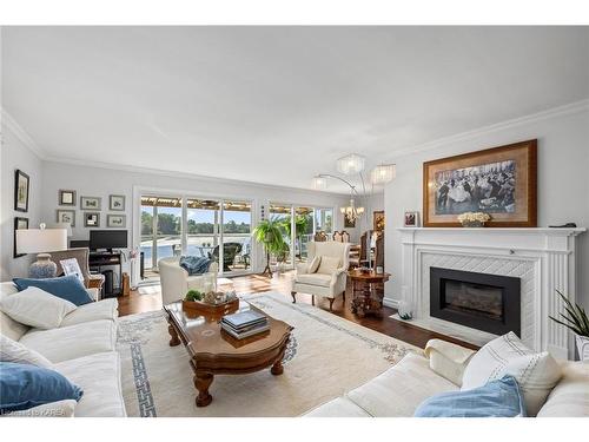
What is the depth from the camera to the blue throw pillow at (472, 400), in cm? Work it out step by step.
Edges: (414, 412), (524, 412)
Physical size across the line of sight ≈ 35.9 cm
Apparent size = 524 - 414 = 110 px
Focal length ≈ 260 px
Depth = focal length · physical size / apparent size = 260 · 35.9 / 110 = 84.9 cm
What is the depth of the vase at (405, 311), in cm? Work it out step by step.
Edges: (405, 300), (405, 320)
Physical size across the line of sight ≈ 26.8 cm
Apparent size = 320 - 300 = 20 px
Depth = focal length · physical size / apparent size = 260 · 26.8 / 20 = 348.4 cm
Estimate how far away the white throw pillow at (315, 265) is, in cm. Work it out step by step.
Edges: (318, 256), (311, 273)
Physical size across the line of sight ≈ 32.9 cm
Apparent size = √((318 - 311)² + (273 - 256)²) = 18 px
Depth = focal length · physical size / apparent size = 260 · 32.9 / 18 = 475.2 cm
